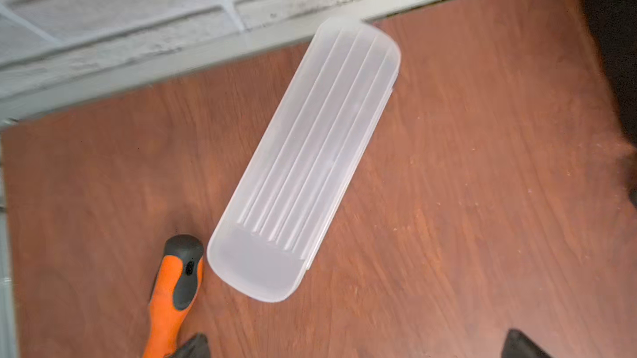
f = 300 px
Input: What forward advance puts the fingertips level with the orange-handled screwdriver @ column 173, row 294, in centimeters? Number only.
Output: 9.6
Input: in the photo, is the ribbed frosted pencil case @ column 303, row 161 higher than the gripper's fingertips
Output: yes
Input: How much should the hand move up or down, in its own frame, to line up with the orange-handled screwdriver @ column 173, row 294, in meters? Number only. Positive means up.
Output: -0.085
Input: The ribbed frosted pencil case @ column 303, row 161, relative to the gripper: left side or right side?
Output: left
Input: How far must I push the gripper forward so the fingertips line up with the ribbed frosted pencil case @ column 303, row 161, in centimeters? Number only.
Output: 16.9
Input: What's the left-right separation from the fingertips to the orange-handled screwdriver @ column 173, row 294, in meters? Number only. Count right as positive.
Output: -0.136
